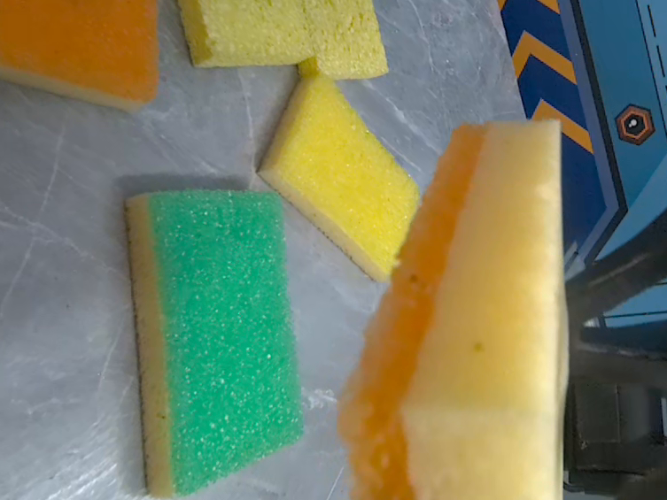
How far is the spot at (445, 105) from me, looking through this camera? Round it.
Answer: approximately 0.50 meters
Depth of the spot at (331, 64) from the viewer? Round it.
Answer: approximately 0.37 meters
The spot at (612, 88) vs the spot at (93, 462): how much deeper into the scene is the first? Round it.
Answer: approximately 0.38 meters
